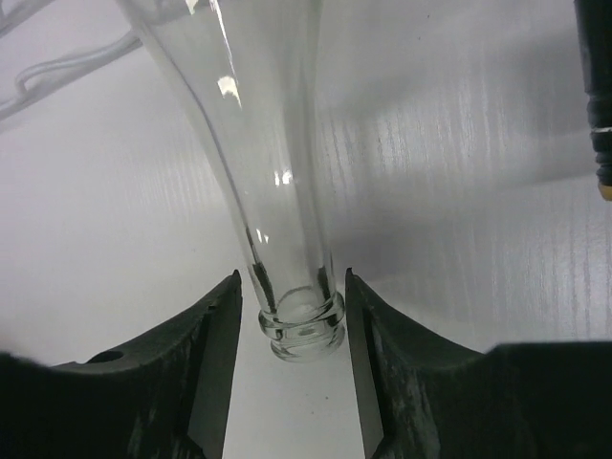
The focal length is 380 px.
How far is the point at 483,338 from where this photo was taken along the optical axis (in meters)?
0.15

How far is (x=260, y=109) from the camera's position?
166mm

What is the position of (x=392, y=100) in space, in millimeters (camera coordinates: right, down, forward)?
(33, -51, 145)

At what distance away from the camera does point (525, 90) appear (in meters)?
0.13

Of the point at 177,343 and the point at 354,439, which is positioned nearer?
the point at 177,343

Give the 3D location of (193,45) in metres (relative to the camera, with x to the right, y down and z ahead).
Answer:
(-0.052, -0.085, 0.170)

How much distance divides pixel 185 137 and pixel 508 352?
18.2 centimetres

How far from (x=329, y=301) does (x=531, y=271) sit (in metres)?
0.08

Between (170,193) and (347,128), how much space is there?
10.3cm

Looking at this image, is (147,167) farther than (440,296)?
Yes

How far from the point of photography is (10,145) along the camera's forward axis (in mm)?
244

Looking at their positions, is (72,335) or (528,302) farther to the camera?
(72,335)

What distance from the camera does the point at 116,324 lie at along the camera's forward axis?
24.5cm

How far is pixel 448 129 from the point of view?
5.51 inches

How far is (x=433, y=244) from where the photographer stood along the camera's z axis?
0.15 metres

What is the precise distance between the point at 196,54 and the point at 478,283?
0.518 feet

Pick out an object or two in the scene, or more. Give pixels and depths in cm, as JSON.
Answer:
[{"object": "wine bottle", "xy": [273, 191], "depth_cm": 17.4}]

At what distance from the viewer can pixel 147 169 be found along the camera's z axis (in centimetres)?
20.2
